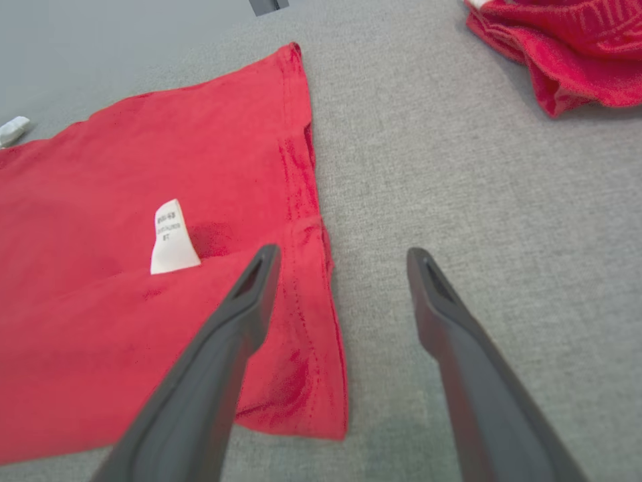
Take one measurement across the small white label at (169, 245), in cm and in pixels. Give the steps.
Physical size ≈ 3.1 cm
Edges: (160, 206), (176, 270)
Size in the image = sqrt((176 - 160)^2 + (270 - 206)^2) = 66 px
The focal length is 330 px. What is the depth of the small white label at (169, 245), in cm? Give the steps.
Depth = focal length * physical size / size in the image = 330 * 3.1 / 66 = 15.5 cm
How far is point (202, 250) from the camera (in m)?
0.166
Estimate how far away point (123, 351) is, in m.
0.142
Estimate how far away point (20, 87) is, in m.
0.642
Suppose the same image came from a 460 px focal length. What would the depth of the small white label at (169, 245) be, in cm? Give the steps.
Depth = focal length * physical size / size in the image = 460 * 3.1 / 66 = 21.6 cm
